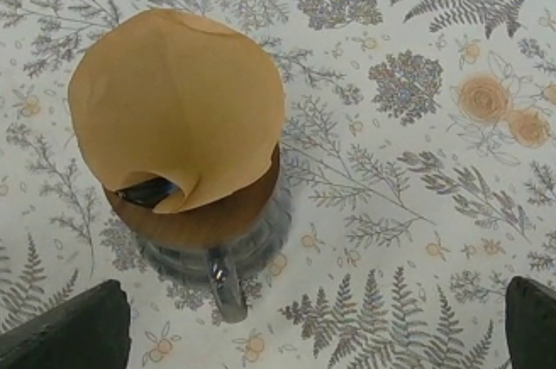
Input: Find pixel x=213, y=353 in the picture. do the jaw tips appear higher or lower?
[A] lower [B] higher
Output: [B]
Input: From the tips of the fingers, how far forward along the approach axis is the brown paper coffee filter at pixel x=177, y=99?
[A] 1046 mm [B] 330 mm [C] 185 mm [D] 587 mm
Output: [C]
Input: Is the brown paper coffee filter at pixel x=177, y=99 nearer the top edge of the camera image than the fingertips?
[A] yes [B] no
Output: [A]
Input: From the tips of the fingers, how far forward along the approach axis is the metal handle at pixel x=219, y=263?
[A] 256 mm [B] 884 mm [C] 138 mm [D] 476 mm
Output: [C]
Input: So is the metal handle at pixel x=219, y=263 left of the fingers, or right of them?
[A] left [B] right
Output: [A]
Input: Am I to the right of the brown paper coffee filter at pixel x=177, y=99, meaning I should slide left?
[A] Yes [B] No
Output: [A]
